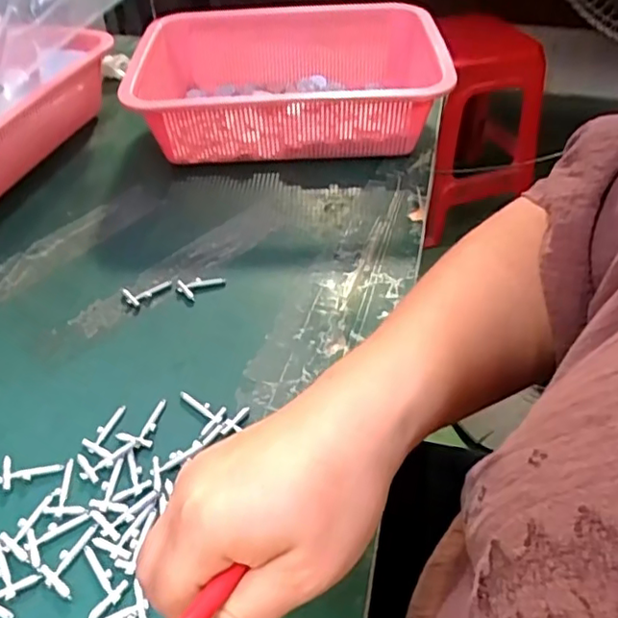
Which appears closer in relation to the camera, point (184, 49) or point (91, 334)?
point (91, 334)

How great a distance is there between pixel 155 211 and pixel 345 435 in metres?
0.37

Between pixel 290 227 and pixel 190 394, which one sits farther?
pixel 290 227

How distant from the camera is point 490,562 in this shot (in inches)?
8.22

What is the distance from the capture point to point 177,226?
0.52m

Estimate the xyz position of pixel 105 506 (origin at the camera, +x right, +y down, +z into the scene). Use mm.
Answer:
(-115, 111, 339)

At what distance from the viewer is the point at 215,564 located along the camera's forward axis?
0.679 feet

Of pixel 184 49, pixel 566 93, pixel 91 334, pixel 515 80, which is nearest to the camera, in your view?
pixel 91 334

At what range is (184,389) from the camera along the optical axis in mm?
395

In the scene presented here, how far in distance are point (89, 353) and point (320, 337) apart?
0.535ft

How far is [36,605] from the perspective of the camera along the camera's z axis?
0.992ft

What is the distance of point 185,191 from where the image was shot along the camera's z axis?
557 mm

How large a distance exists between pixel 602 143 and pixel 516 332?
10.2 centimetres

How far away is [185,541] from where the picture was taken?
0.21 meters

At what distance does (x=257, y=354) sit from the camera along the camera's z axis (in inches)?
16.59

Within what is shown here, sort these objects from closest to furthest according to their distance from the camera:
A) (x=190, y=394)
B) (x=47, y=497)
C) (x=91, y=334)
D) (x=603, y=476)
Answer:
(x=603, y=476) < (x=47, y=497) < (x=190, y=394) < (x=91, y=334)

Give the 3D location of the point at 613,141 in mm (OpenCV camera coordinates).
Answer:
(146, -81, 297)

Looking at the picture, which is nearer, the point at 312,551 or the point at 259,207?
the point at 312,551

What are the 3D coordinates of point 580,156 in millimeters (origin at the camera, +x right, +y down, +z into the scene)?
(134, -75, 303)

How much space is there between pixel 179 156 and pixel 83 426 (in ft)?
0.95

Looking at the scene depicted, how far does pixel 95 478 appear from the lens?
0.35m

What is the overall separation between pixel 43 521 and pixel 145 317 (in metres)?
0.16

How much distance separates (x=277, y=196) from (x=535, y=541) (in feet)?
1.36
